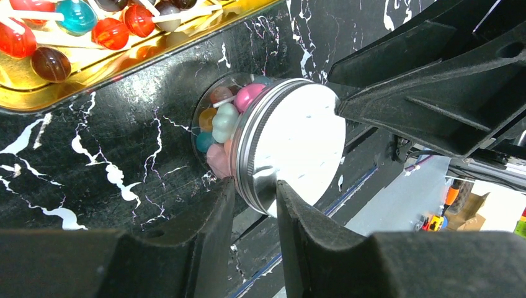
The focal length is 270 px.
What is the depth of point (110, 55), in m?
0.129
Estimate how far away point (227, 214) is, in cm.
11.6
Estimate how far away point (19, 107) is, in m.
0.117
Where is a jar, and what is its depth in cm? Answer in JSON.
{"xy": [269, 126], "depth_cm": 13.5}
